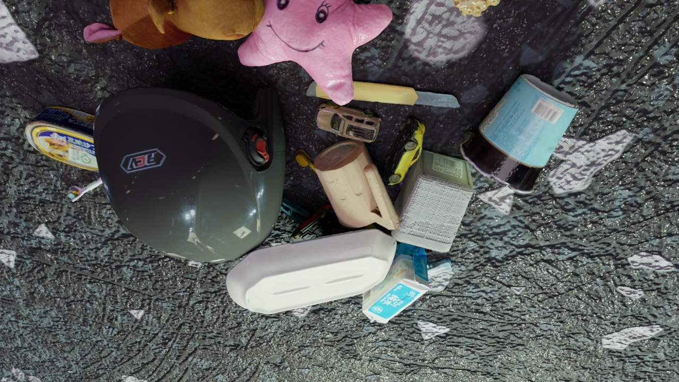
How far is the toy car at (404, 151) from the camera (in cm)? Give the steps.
Opposite edges: (417, 118), (389, 185)
Physical size ≈ 10.3 cm
Size in the image = √((417 - 389)² + (185 - 118)²) = 73 px
Focal length ≈ 490 px
Depth = focal length × physical size / size in the image = 490 × 10.3 / 73 = 69.1 cm
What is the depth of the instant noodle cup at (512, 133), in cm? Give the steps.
Opposite edges: (544, 82), (490, 178)
Physical size ≈ 13.9 cm
Size in the image = √((544 - 490)² + (178 - 82)²) = 110 px
Depth = focal length × physical size / size in the image = 490 × 13.9 / 110 = 61.9 cm
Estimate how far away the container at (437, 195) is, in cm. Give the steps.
Opposite edges: (450, 156), (414, 245)
Physical size ≈ 13.8 cm
Size in the image = √((450 - 414)² + (245 - 156)²) = 96 px
Depth = focal length × physical size / size in the image = 490 × 13.8 / 96 = 70.4 cm
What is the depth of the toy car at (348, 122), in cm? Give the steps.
Opposite edges: (316, 114), (379, 129)
Physical size ≈ 9.0 cm
Size in the image = √((379 - 316)² + (129 - 114)²) = 65 px
Depth = focal length × physical size / size in the image = 490 × 9.0 / 65 = 67.8 cm
